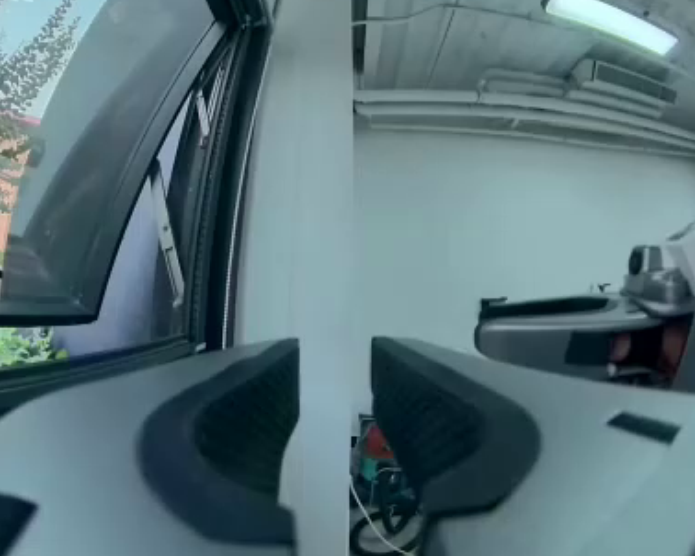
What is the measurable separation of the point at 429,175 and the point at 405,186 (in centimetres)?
22.7

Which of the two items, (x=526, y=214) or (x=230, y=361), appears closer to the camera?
(x=230, y=361)

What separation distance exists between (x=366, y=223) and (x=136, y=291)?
174.6 cm

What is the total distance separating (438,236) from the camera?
81.51 inches

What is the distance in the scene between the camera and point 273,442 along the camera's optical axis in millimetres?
106

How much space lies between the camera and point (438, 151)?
2088 millimetres

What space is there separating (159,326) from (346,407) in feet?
1.266

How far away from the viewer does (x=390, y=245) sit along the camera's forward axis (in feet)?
6.800

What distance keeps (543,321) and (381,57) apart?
2.200 metres

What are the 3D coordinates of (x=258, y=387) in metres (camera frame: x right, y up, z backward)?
(-0.031, -0.040, -0.097)

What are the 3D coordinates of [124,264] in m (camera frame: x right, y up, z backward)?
(-0.467, 0.005, -0.492)

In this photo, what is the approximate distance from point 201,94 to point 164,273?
39.8 cm

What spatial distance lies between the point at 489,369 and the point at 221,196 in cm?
54.1

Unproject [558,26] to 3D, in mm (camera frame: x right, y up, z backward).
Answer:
(1508, 1595, -1129)

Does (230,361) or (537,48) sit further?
(537,48)

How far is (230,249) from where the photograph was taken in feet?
1.644

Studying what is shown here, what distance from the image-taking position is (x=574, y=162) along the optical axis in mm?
2069

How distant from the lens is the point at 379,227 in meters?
2.078

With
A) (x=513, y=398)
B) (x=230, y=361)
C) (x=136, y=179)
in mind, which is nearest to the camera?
(x=513, y=398)

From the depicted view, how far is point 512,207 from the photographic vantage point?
2068 millimetres

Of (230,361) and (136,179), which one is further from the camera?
(136,179)

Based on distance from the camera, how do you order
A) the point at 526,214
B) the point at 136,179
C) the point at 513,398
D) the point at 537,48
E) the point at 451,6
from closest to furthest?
the point at 513,398
the point at 136,179
the point at 451,6
the point at 537,48
the point at 526,214

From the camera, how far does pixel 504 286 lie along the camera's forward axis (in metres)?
2.050
